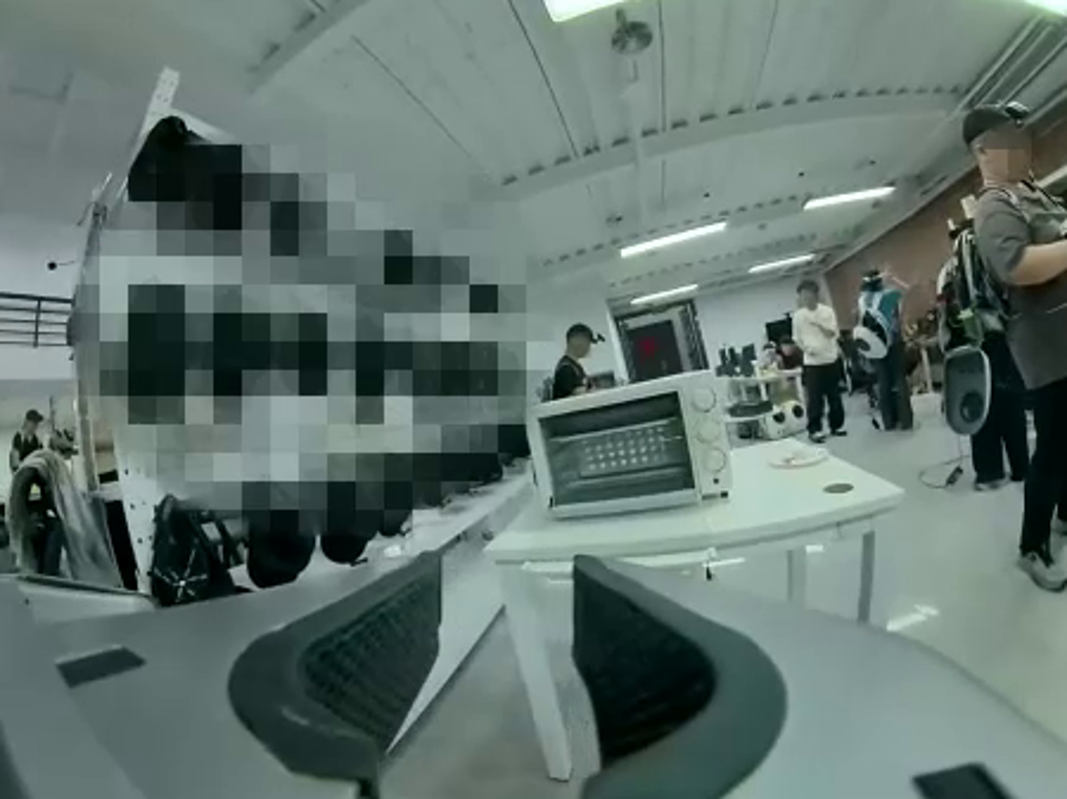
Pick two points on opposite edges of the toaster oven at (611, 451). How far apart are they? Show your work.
True size ~ 41.4 cm
Endpoints: (536, 465), (725, 431)
Size in pixels = sqrt((725 - 536)**2 + (465 - 431)**2) = 192 px
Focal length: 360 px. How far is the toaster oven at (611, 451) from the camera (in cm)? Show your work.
Depth = focal length * true size / size in pixels = 360 * 41.4 / 192 = 77.6 cm
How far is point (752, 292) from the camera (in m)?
4.415
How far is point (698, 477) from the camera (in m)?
0.660
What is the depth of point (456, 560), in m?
2.032
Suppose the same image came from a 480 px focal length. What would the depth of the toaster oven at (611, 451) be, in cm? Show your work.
Depth = focal length * true size / size in pixels = 480 * 41.4 / 192 = 103.5 cm
